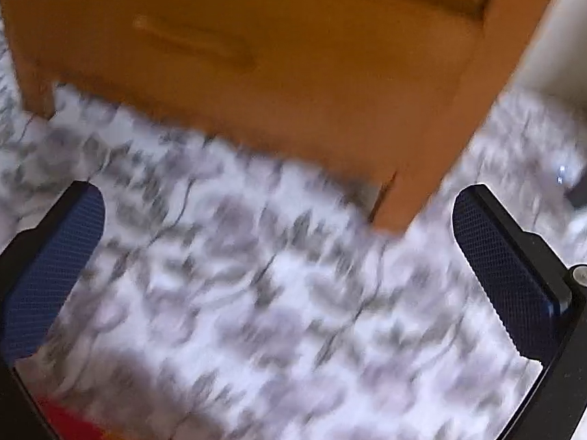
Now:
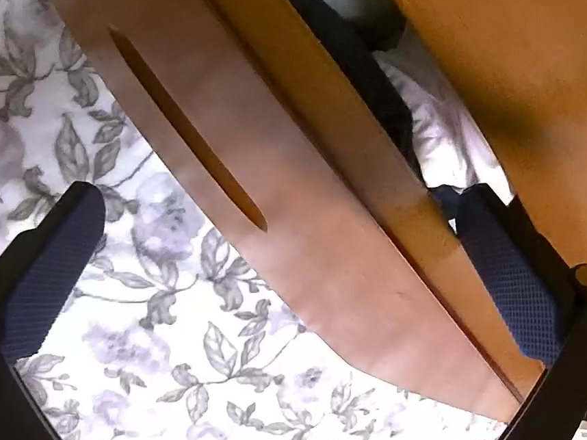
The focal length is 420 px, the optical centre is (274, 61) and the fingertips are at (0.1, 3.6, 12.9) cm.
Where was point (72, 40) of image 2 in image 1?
[93, 152]
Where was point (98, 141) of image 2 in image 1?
[147, 201]
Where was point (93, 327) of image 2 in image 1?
[223, 330]
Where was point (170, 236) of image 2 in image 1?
[237, 231]
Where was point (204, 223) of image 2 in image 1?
[254, 212]
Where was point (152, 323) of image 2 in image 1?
[265, 303]
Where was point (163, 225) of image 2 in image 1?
[227, 226]
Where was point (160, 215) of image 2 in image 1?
[221, 222]
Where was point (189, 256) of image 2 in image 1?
[259, 238]
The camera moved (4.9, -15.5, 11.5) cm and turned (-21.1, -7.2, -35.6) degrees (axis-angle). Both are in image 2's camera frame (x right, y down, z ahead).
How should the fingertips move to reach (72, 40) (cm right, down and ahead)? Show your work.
In image 1: (93, 152)
Lens distortion: large, but it mostly cancels out here
With the camera's turn undone = (93, 152) rotated by (21.1, 7.2, 35.6) degrees = (173, -101)
Disparity in y = -101 - 40 = -141 px
Pixels from centre = -101 - 61 = -162 px
Depth = (focal length × move down - pixels from centre × move ahead) / disparity = (420 × (-15.5) - (-162) × 11.5) / (-141) = (-6510 - (-1863)) / (-141) = -4647 / (-141) = 33.0 cm
Right of the camera ≈ -17.4 cm
Down from the camera ≈ -1.8 cm
From the fingertips = (right, down, depth) - fingertips = (-17.4, -1.8, 33.0) - (0.1, 3.6, 12.9) = (-17.5, -5.4, 20.1) cm
Would closing now pinch that exact spot? no
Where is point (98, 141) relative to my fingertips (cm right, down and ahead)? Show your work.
In image 1: (147, 201)
Lens distortion: large, but it mostly cancels out here
With the camera's turn undone = (147, 201) rotated by (21.1, 7.2, 35.6) degrees = (194, -29)
Disparity in y = -29 - 141 = -170 px
Pixels from centre = -29 - 61 = -90 px
Depth = (focal length × move down - pixels from centre × move ahead) / disparity = (420 × (-15.5) - (-90) × 11.5) / (-170) = (-6510 - (-1035)) / (-170) = -5475 / (-170) = 32.2 cm
Right of the camera ≈ -14.6 cm
Down from the camera ≈ 6.6 cm
From the fingertips = (right, down, depth) - fingertips = (-14.6, 6.6, 32.2) - (0.1, 3.6, 12.9) = (-14.7, 3.0, 19.3) cm
Would closing now pinch that exact spot? no
